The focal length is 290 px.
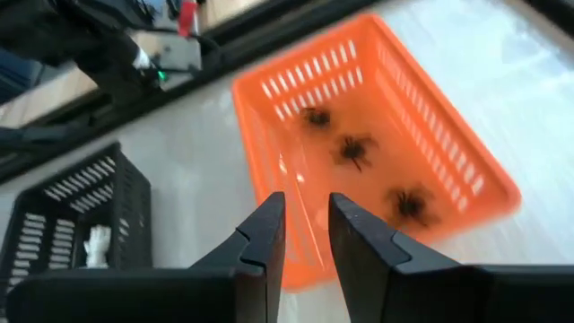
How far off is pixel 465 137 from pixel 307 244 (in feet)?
0.36

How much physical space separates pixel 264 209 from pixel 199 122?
229mm

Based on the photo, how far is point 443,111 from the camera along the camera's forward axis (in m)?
0.15

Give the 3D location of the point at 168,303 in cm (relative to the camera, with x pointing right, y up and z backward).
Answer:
(-1.4, -1.7, -3.5)

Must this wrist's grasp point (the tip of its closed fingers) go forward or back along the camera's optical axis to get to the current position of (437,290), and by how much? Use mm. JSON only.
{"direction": "back", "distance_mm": 63}

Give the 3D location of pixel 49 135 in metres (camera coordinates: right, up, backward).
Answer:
(-0.270, 0.030, -0.333)

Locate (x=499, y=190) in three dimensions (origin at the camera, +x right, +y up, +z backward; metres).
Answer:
(0.093, -0.013, -0.126)

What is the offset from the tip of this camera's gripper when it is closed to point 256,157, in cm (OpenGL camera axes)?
(-2.8, 2.1, -6.9)

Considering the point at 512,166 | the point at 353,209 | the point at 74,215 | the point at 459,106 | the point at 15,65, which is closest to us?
the point at 353,209

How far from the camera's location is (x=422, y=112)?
17.2cm

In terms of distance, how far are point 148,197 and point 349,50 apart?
0.683ft

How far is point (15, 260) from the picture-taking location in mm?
226

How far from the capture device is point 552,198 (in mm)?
162

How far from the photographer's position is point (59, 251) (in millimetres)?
253

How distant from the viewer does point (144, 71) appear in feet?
1.02

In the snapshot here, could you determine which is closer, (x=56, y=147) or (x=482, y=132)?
(x=482, y=132)

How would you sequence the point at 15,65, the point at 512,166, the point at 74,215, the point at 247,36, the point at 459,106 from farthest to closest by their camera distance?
the point at 15,65, the point at 247,36, the point at 74,215, the point at 459,106, the point at 512,166

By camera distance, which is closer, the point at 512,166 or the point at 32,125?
the point at 512,166

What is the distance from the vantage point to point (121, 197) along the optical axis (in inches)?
8.37

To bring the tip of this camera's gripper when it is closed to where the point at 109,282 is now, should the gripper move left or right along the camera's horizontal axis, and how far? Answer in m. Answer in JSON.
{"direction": "left", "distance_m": 0.031}

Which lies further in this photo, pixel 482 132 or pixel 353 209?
pixel 482 132

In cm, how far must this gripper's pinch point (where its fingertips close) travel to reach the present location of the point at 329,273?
4.1

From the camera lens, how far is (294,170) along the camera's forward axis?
0.22 m

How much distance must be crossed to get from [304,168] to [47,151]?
0.32 metres

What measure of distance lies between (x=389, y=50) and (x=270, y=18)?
17.7 centimetres

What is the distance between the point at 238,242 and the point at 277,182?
12.4 cm

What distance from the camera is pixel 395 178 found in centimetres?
19.3
